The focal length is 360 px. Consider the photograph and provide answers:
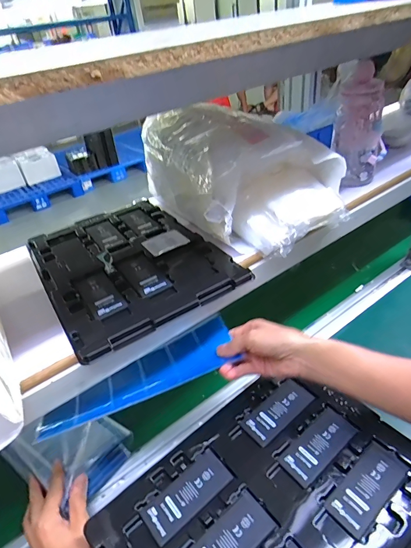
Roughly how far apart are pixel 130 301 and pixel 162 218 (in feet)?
0.715

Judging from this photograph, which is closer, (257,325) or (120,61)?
(120,61)

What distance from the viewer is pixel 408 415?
0.394 meters

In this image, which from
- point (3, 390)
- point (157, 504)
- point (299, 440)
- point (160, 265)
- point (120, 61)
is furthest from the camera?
point (160, 265)

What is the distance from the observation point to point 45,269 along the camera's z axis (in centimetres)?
51.6

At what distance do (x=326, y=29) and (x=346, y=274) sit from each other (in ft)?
1.908

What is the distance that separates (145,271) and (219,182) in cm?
15.6

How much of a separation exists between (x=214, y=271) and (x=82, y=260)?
0.654 feet

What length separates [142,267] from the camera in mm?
500

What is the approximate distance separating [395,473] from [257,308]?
68.3cm

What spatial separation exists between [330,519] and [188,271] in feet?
1.031

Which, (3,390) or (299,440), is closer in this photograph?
(3,390)

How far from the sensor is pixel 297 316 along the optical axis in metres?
0.986

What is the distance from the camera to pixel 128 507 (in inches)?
15.24

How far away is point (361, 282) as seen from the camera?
31.75 inches

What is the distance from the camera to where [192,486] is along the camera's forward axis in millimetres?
400

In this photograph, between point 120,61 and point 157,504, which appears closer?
point 120,61

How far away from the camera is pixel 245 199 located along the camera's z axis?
0.503m

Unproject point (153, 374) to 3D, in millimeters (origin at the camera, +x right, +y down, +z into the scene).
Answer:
(-69, 133, 473)

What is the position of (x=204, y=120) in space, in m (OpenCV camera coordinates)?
(-0.002, -0.245, 0.572)

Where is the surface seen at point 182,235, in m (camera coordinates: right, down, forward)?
(-0.035, -0.058, 0.548)

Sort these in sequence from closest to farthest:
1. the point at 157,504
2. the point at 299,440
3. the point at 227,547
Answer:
the point at 227,547 < the point at 157,504 < the point at 299,440

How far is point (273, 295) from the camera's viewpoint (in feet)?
3.312
